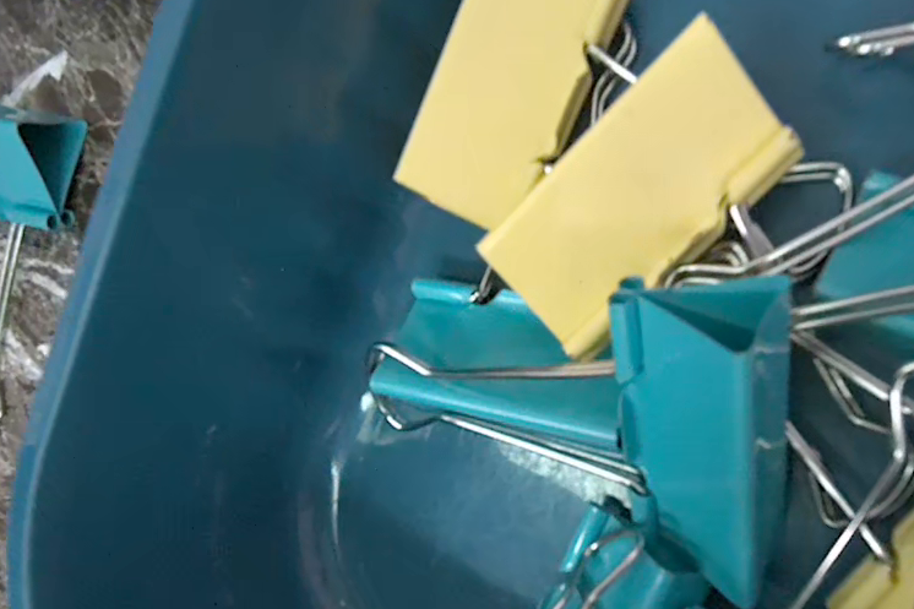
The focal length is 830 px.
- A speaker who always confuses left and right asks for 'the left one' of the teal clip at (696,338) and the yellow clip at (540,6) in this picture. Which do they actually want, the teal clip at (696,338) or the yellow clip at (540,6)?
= the teal clip
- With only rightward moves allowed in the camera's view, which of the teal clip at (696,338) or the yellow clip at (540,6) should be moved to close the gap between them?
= the yellow clip
